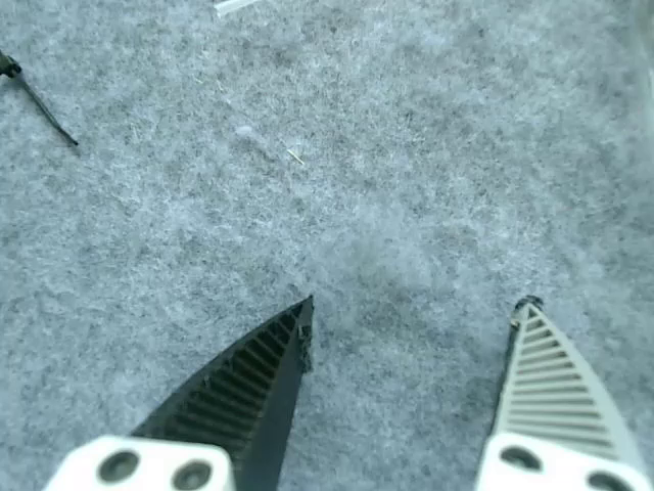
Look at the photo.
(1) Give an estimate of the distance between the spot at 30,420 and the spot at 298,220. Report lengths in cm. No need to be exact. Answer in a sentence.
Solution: That's roughly 10 cm.
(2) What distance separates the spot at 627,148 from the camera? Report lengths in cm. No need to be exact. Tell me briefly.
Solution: About 12 cm.
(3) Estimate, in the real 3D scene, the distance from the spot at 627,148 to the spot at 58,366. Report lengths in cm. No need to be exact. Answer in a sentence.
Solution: I'd say 17 cm.
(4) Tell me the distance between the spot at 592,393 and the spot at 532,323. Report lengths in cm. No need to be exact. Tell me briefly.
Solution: Straight line: 3 cm.
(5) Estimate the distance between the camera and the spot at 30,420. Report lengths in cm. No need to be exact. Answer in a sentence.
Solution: That's 14 cm.
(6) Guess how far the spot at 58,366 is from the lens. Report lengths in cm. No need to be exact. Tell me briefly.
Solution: About 14 cm from the camera.
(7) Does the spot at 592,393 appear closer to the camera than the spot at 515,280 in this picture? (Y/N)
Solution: Y.
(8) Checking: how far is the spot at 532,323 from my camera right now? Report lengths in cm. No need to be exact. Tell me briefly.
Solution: Estimated at 12 cm.
